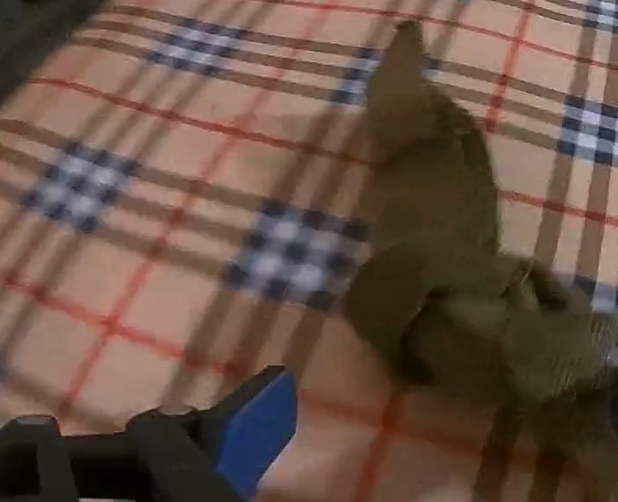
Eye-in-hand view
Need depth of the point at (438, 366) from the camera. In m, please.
0.160 m or so.
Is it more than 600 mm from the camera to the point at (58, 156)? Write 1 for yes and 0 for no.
0
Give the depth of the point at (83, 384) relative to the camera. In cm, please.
19.8 cm, roughly.
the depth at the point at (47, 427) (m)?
It's 0.089 m away.
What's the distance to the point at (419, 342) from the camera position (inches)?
The camera is 6.3 in from the point at (419, 342).
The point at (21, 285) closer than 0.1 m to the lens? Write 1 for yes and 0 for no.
0
